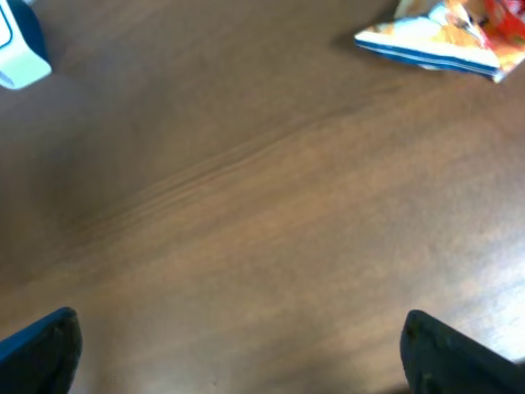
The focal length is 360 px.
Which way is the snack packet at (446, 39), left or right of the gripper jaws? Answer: right
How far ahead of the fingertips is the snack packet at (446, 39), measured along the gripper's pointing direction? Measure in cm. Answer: 30.6 cm
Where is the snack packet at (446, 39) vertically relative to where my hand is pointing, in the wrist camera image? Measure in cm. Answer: up: 6.8 cm
